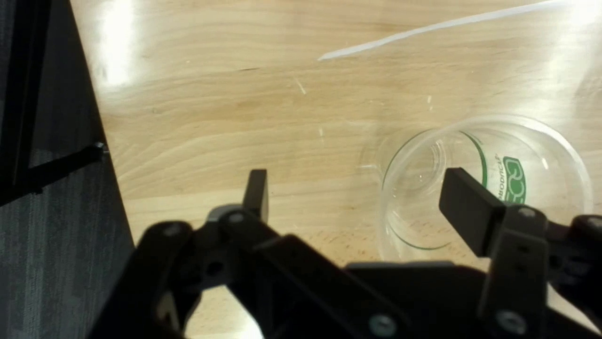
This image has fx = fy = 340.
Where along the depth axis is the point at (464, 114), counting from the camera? about 25.6 centimetres
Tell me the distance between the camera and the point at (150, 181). about 27.4 centimetres
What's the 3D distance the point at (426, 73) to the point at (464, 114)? about 4.2 centimetres
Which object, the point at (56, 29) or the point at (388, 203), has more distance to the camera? the point at (56, 29)
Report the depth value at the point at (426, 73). about 25.0 centimetres
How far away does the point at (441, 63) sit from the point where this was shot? about 24.9 centimetres
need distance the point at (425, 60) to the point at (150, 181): about 22.8 centimetres
